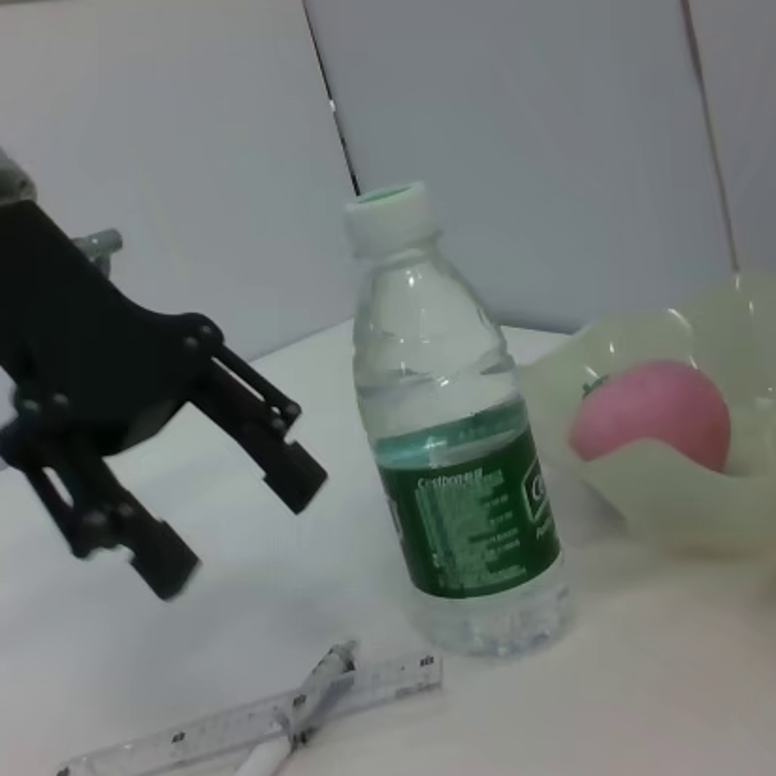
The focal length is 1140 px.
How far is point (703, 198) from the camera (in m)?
0.620
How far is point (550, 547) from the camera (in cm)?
42.5
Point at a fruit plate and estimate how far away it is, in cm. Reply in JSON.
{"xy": [769, 336], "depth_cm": 56.3}
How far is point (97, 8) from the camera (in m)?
0.846
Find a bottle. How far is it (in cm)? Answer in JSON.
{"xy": [434, 370], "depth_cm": 40.3}
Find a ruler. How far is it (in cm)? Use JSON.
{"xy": [402, 679], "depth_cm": 43.5}
